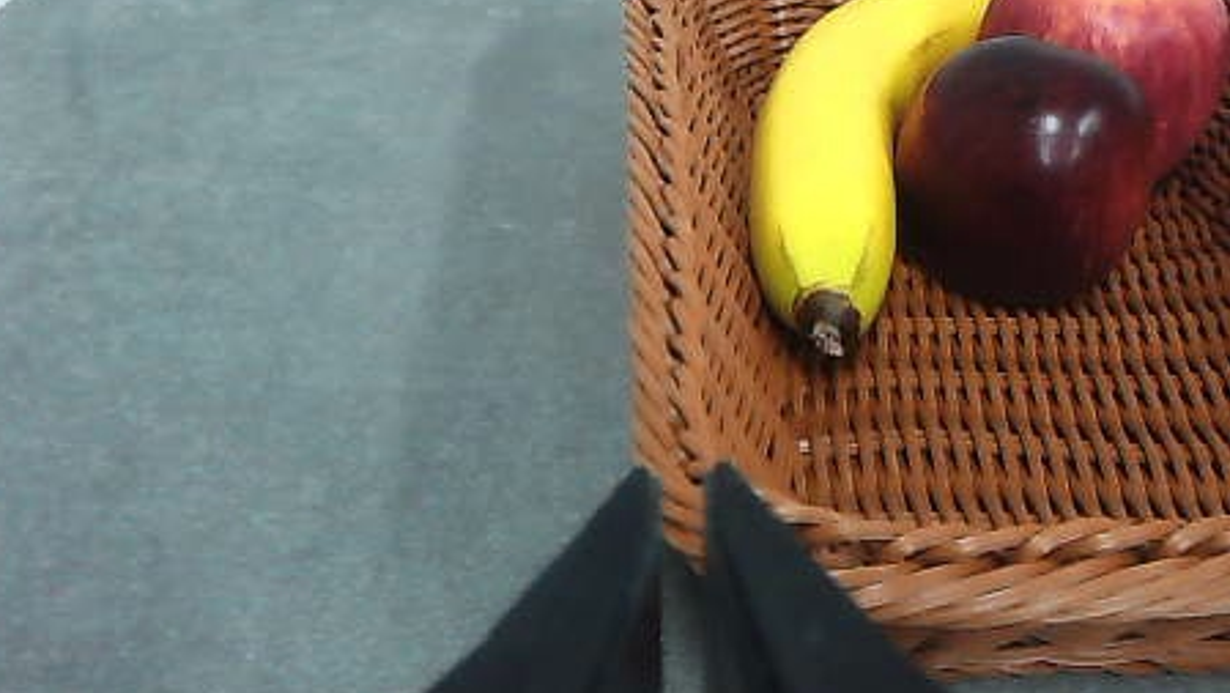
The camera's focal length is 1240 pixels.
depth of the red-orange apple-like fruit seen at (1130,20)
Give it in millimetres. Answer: The camera is 331 millimetres from the red-orange apple-like fruit seen at (1130,20).
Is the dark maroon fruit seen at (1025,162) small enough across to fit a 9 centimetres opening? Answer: yep
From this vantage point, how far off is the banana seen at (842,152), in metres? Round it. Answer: 0.32 metres from the camera.
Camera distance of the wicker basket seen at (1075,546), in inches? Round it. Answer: 8 inches from the camera.
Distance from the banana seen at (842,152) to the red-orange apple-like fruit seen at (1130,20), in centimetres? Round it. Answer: I get 9 centimetres.
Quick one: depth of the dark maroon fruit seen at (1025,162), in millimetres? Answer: I'd say 295 millimetres.
